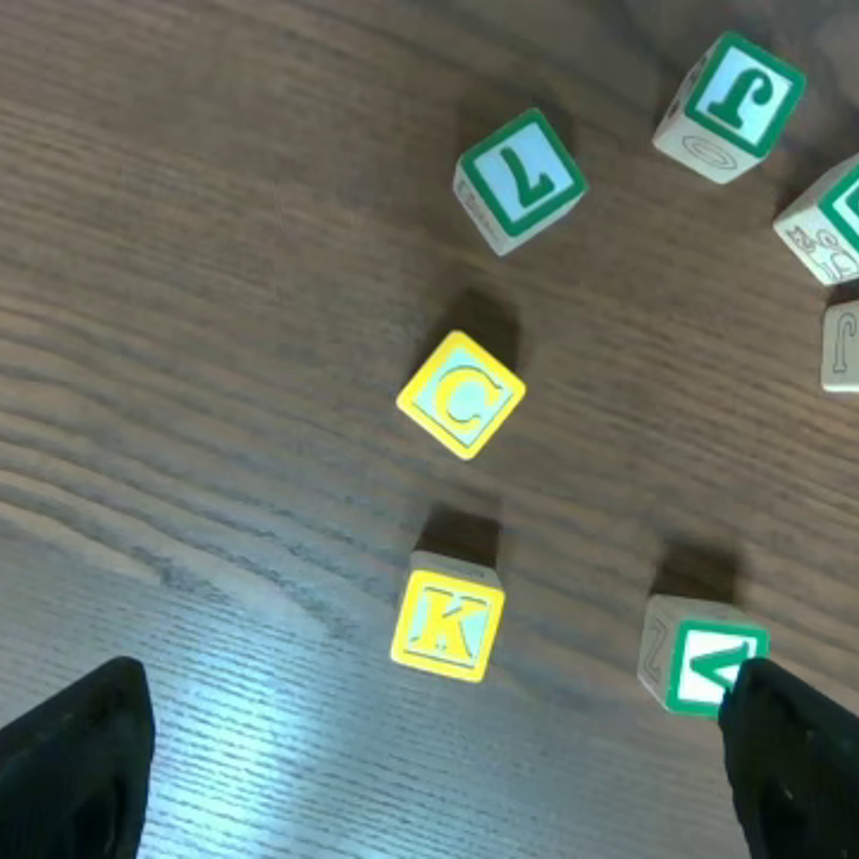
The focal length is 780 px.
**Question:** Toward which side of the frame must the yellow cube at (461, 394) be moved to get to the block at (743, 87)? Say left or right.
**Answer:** right

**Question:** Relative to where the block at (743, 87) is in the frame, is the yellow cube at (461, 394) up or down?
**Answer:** down

